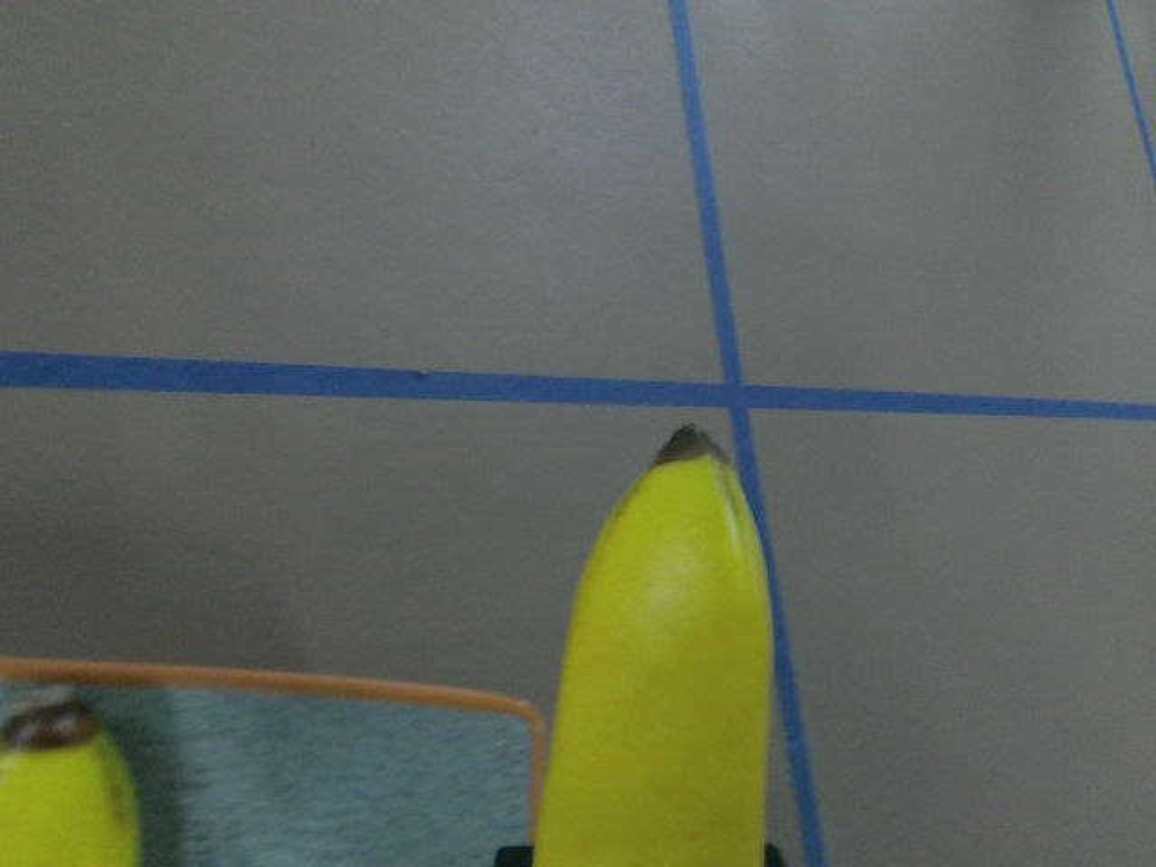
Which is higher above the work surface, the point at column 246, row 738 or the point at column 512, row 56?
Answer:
point at column 246, row 738
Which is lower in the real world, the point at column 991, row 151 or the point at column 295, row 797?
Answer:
point at column 991, row 151
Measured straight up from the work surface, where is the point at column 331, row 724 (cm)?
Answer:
2.0
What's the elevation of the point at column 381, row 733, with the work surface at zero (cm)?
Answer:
2.0
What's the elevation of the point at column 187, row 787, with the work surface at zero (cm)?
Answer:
2.2
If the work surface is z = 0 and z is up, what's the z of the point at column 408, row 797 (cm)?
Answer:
2.2
